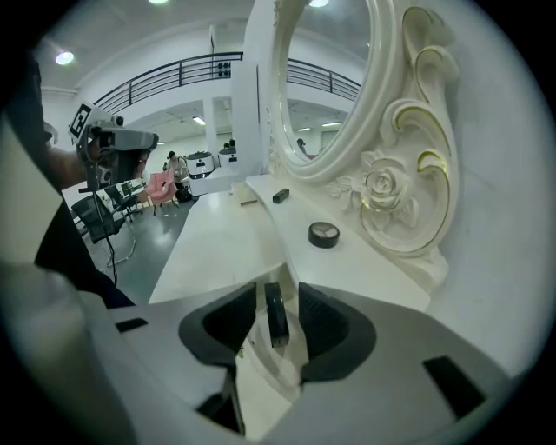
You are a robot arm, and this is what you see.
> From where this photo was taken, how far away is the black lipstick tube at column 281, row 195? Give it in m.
Approximately 0.341 metres.
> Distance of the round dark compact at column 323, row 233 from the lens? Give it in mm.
Approximately 194 millimetres.
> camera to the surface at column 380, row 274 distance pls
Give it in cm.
Approximately 13.6 centimetres.
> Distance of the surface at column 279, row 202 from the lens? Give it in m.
Approximately 0.335 metres.
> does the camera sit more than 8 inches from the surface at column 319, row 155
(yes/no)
Yes.
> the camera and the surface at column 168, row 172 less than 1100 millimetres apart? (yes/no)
No.
